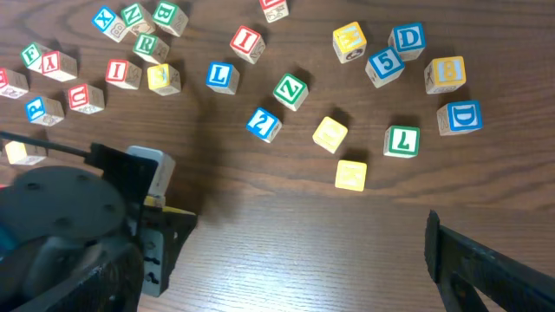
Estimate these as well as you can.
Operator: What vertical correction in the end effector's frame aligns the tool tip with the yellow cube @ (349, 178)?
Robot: 8.0 cm down
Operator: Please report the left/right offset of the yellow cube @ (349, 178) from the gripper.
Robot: 8.1 cm to the right
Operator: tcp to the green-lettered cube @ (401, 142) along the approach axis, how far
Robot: Approximately 20.8 cm
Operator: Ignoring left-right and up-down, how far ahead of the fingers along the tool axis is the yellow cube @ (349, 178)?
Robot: Approximately 19.7 cm
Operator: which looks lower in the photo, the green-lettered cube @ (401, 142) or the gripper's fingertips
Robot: The gripper's fingertips
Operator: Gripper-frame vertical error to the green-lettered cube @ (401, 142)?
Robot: 4.2 cm down
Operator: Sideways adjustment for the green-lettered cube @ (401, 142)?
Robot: 13.5 cm to the right
